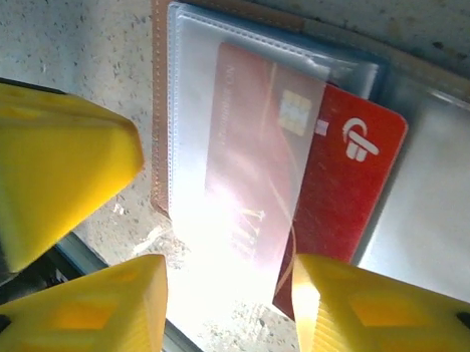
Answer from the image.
Question: Which direction, left or right from the camera's perspective, does the paler chip card at pixel (262,186) travel if someone pushes it directly away from the red plastic card at pixel (353,174)?
Answer: Left.

Question: Suppose the red plastic card at pixel (353,174) and the paler chip card at pixel (262,186) swapped positions. From the camera's view, which side of the red plastic card at pixel (353,174) would the paler chip card at pixel (262,186) sit on, left or right?
Answer: Right.

